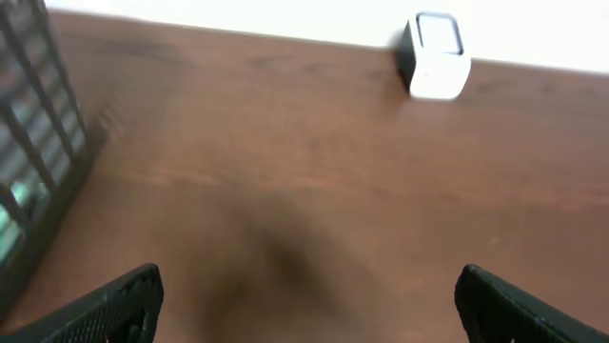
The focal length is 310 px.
<question>The surface at x=324, y=329 vs the surface at x=339, y=134, which is nearer the lens?</question>
<answer>surface at x=324, y=329</answer>
<question>The surface at x=506, y=264 or the surface at x=141, y=324: which one is farther away from the camera?</question>
<answer>surface at x=506, y=264</answer>
<question>camera to the surface at x=428, y=308 distance pls
Measure in cm.</question>
<answer>27.8</answer>
<question>Where along the depth axis is the surface at x=135, y=116, counting from the camera in cm?</question>
<answer>38.5</answer>
<question>Let me know the depth of the surface at x=142, y=309. Measure in cm.</question>
<answer>8.6</answer>
